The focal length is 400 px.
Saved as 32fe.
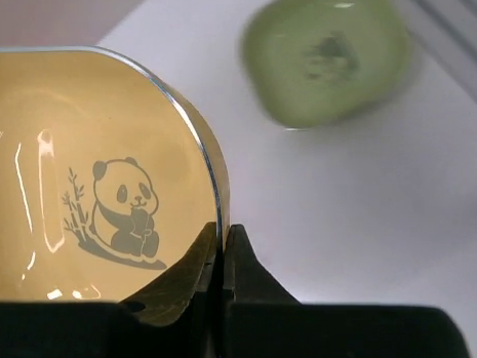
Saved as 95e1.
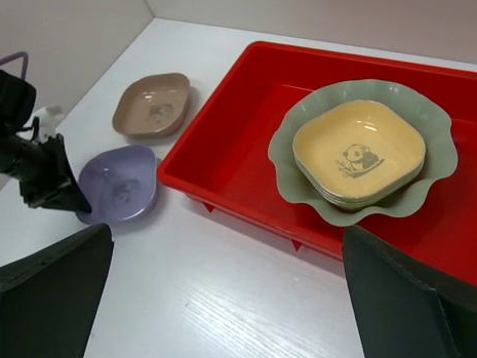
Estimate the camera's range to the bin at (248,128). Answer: 66.7 centimetres or so.
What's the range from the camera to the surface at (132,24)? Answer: That's 91.3 centimetres.
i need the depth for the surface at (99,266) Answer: Estimated at 13.7 centimetres.
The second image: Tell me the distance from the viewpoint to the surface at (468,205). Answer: Its depth is about 48.5 centimetres.
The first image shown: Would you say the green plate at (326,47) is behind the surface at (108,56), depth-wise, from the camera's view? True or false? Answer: True
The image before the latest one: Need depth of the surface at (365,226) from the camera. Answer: The depth is 35.2 centimetres.
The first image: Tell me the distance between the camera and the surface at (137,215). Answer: About 17.5 centimetres from the camera.
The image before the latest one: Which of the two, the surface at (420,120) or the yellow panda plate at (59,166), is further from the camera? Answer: The surface at (420,120) is the more distant one.
